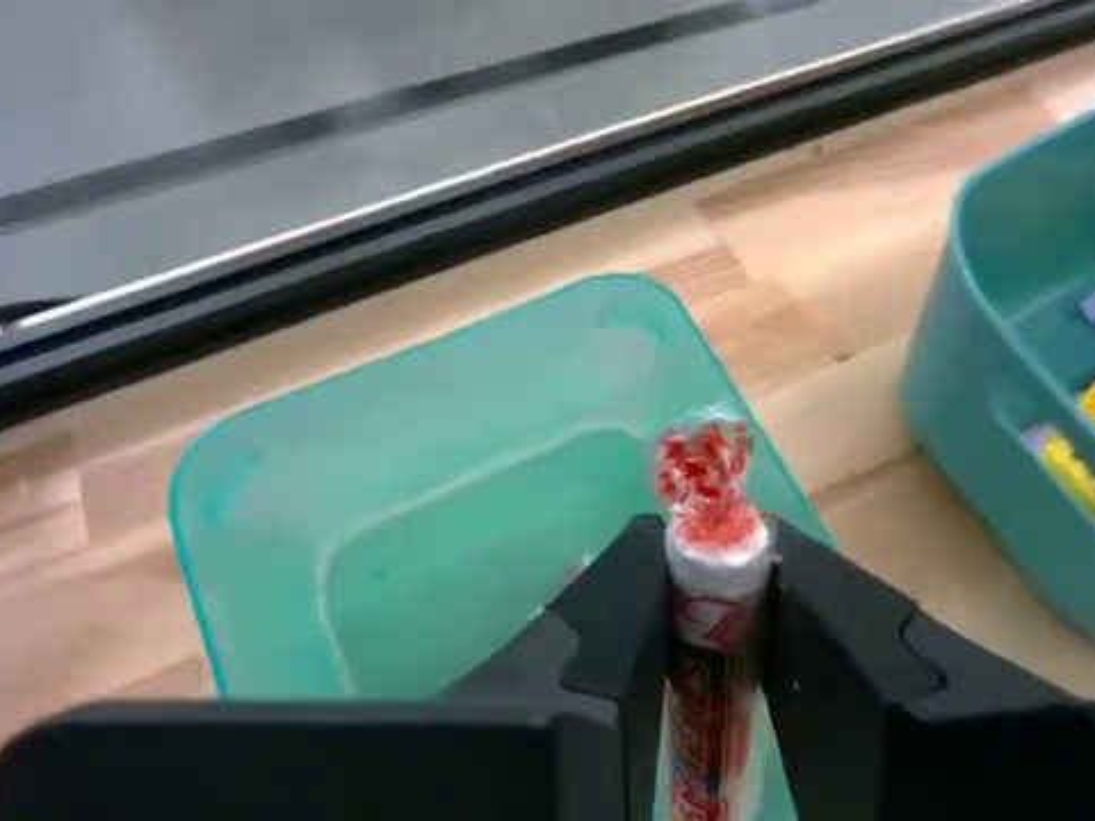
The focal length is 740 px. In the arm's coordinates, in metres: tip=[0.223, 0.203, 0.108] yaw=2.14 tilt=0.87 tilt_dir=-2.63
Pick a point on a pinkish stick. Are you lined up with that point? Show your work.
Pinkish stick: at (703, 598)
Spot straight below the gripper: (711, 546)
Gap right in the image ≈ -0.005 m
Gap up in the image ≈ -0.015 m
Image right, in the arm's axes = (cos(yaw), sin(yaw)) = (cos(2.14), sin(2.14)) = (-0.539, 0.842)
Image up, in the arm's axes = (-sin(yaw), cos(yaw)) = (-0.842, -0.539)
Move = gap right × image right + gap up × image up = -0.005 × (-0.539, 0.842) + (-0.015) × (-0.842, -0.539) = (0.015, 0.004) m
Target = tip + move = (0.223, 0.203) + (0.015, 0.004) = (0.238, 0.207) m
Distance to move = √(0.015² + 0.004²) = 0.016 m
Lined up (within 0.02 m)? 0.016 < 0.02, so yes
